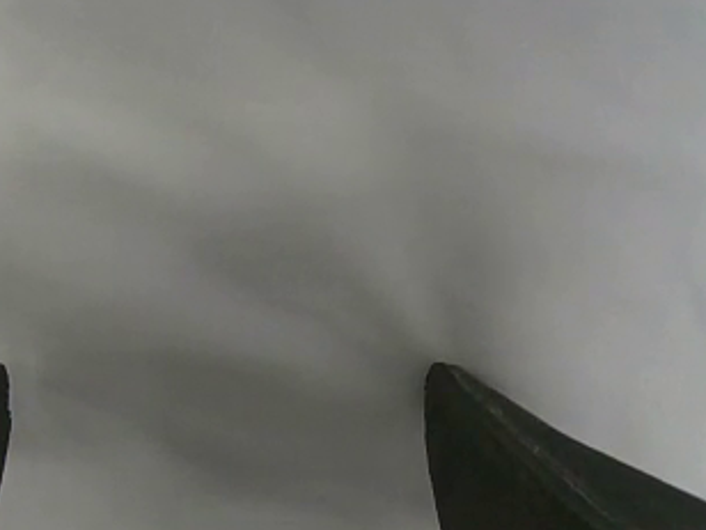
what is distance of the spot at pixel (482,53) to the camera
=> 13.5cm, roughly.
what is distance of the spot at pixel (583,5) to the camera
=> 13.3cm, roughly.
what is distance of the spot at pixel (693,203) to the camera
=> 14.4cm, roughly.
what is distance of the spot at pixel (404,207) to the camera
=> 14.3cm, roughly.
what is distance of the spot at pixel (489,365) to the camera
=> 15.3cm, roughly.
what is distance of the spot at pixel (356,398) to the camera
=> 15.5cm, roughly.
